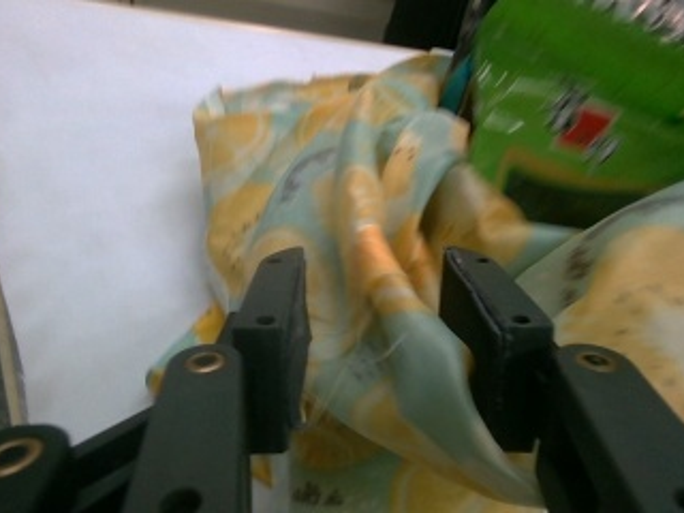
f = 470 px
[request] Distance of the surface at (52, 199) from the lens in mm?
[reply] 200
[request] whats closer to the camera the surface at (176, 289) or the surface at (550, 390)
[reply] surface at (550, 390)
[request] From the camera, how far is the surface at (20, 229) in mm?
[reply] 182
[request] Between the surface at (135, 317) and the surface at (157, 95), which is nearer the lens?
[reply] surface at (135, 317)
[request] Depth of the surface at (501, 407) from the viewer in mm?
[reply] 76
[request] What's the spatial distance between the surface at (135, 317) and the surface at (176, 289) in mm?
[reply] 21
